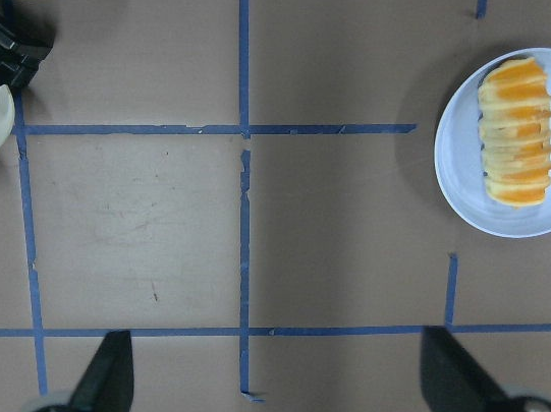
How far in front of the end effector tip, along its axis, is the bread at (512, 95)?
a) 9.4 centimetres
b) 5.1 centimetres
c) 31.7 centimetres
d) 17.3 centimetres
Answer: c
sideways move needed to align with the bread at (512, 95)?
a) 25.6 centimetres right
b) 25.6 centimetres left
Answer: a
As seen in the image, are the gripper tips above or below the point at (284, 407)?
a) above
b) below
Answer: a
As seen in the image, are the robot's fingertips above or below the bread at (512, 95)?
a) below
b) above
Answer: a
